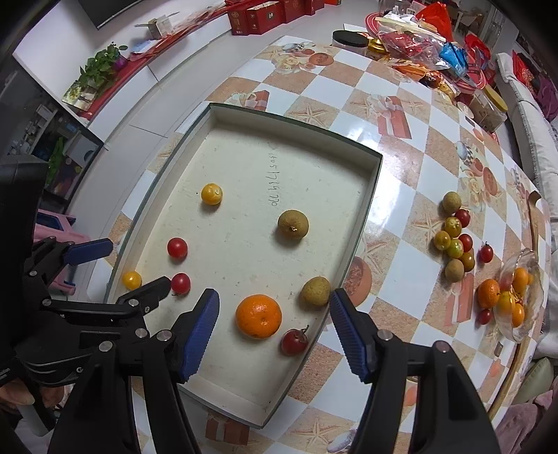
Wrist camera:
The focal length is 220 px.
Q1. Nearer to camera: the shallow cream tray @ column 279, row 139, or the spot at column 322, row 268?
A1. spot at column 322, row 268

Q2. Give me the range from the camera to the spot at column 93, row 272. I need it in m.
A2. 0.224

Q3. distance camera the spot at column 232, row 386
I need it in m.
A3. 0.183

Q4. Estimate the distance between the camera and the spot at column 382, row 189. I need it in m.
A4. 0.216

